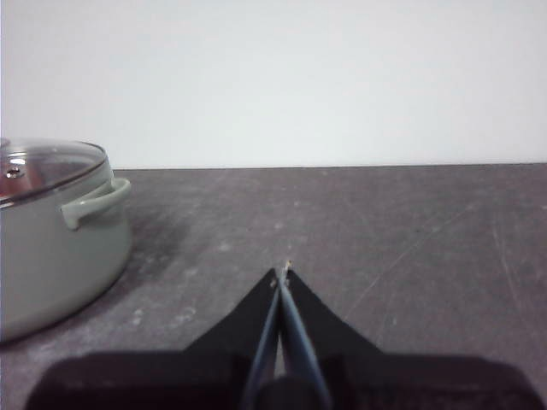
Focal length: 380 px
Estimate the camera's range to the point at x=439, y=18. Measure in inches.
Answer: 26.1 in.
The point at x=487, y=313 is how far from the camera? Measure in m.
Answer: 0.354 m.
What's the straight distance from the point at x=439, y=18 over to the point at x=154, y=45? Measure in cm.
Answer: 52.2 cm.
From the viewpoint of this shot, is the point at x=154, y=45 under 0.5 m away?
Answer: No.
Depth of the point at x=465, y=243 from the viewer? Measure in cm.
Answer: 47.1 cm.
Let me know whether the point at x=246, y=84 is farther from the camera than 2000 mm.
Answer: No.
